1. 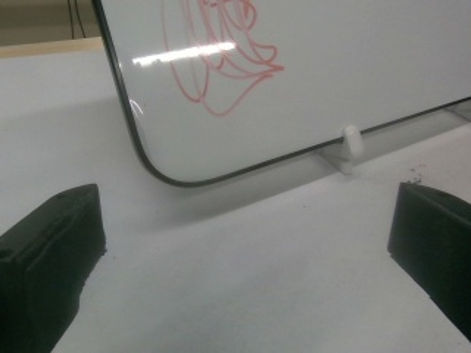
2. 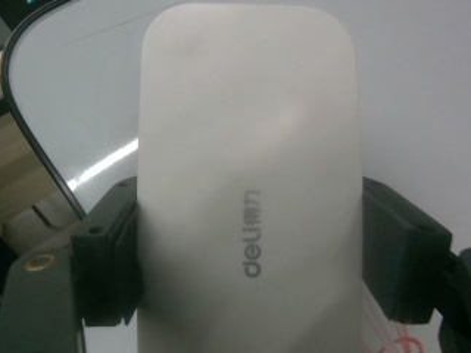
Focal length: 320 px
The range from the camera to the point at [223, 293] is 8 centimetres.
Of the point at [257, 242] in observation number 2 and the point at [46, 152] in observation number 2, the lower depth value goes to the point at [257, 242] in observation number 2.
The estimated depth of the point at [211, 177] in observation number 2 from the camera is 8 centimetres.
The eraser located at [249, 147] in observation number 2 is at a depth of 9 centimetres.
